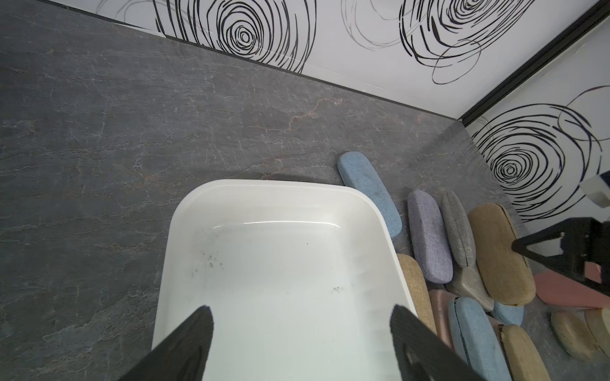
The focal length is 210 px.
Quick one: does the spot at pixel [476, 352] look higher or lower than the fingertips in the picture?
lower
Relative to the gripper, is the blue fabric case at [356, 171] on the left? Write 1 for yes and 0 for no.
0
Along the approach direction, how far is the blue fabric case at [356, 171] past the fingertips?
28.4 cm
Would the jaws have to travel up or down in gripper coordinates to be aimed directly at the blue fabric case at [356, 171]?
down
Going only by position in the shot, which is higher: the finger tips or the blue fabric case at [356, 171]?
the blue fabric case at [356, 171]
